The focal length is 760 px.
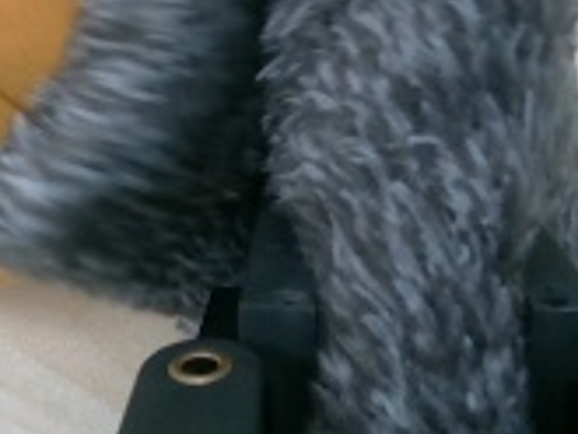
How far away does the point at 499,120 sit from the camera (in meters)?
0.077

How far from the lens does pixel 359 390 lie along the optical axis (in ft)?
0.245

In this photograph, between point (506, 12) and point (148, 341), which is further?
point (148, 341)

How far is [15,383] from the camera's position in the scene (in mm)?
146

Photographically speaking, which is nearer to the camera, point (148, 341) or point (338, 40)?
point (338, 40)

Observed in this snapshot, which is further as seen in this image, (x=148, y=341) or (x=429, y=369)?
(x=148, y=341)

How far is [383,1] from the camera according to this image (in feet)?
0.255

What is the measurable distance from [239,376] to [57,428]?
83 mm

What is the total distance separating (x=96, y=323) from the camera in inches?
5.82

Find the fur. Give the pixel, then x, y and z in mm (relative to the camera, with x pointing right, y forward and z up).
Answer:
(422, 180), at (13, 76, 4)

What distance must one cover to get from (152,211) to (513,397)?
0.153 feet

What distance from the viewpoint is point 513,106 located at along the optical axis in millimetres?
77

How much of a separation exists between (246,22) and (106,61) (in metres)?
0.016

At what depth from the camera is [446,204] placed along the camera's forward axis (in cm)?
7.5

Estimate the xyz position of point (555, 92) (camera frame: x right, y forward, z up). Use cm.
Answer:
(2.9, 8.2, 1.4)

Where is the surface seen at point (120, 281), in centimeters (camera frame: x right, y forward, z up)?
(-2.1, 9.8, -0.8)

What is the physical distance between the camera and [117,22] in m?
0.084
